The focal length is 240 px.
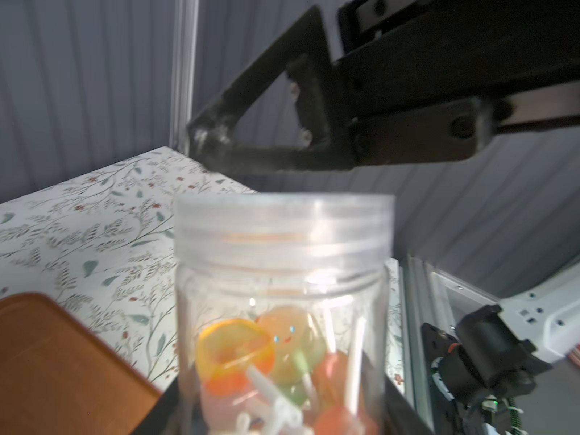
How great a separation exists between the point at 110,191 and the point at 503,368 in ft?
2.253

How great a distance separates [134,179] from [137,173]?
0.024 metres

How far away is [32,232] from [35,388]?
23.8 centimetres

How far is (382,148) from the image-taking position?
0.329ft

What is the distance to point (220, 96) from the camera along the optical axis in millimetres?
82

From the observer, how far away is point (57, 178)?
45.6 centimetres

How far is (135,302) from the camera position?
336 mm

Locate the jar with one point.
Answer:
(281,301)

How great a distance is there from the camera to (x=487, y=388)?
338 millimetres

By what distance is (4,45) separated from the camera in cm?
32.2

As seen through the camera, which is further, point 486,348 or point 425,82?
point 486,348

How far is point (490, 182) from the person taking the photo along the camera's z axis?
53.2 centimetres

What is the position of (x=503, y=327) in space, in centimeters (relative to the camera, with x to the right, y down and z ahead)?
(27.0, 13.1, 32.4)

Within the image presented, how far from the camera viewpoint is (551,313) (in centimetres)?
29.4

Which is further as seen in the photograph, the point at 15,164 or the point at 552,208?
the point at 552,208

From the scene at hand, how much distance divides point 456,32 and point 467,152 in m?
0.033

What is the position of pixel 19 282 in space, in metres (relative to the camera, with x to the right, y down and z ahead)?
(-0.357, 0.081, 0.304)

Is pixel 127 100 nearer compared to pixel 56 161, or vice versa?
pixel 56 161
